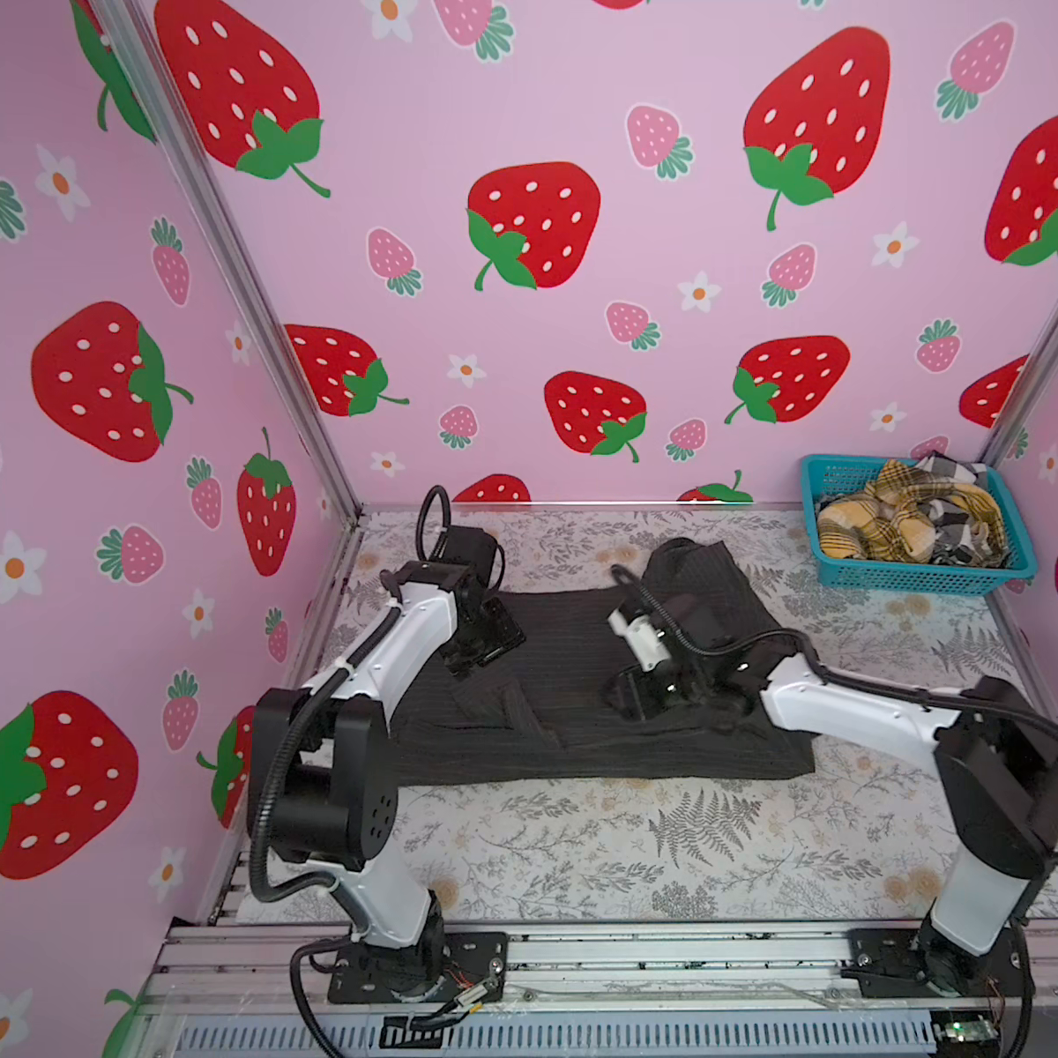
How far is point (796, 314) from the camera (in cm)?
97.8
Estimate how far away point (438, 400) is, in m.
1.09
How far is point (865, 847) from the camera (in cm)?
84.4
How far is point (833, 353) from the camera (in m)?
1.02
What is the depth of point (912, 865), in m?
0.83
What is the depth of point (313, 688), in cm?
49.8
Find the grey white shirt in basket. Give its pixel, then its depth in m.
(960, 535), 1.004 m
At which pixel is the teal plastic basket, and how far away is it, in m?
(824, 475), 1.197 m
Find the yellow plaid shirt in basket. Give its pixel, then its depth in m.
(888, 524), 1.071 m
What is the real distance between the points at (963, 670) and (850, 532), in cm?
27.7
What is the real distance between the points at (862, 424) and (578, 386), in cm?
50.3
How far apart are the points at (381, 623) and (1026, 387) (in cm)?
105.1
